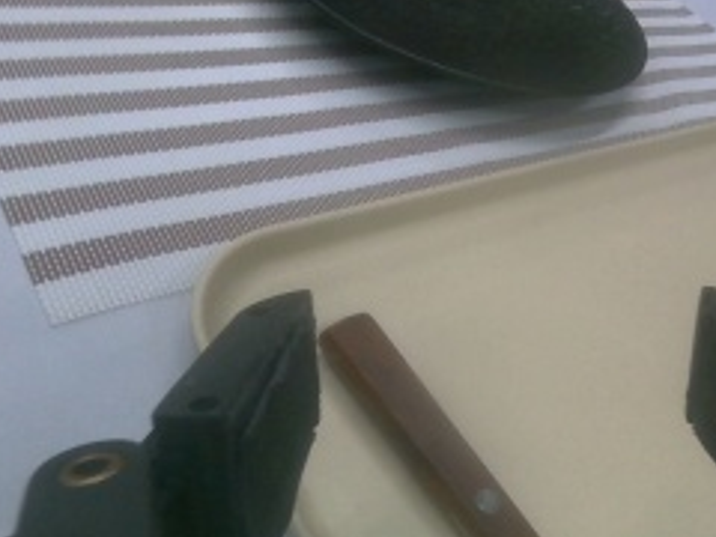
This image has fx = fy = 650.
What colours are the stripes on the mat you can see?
Brown and white
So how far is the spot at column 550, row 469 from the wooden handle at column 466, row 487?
31 millimetres
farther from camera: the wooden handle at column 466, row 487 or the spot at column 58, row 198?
The spot at column 58, row 198
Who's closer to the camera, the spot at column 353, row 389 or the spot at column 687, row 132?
The spot at column 353, row 389
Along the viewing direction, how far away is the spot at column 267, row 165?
237 millimetres
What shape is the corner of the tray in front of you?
The corner of the tray is rounded.
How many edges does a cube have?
A cube has 12 edges.
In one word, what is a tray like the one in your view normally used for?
Carrying
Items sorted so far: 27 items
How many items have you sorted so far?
I have sorted 27 items so far.
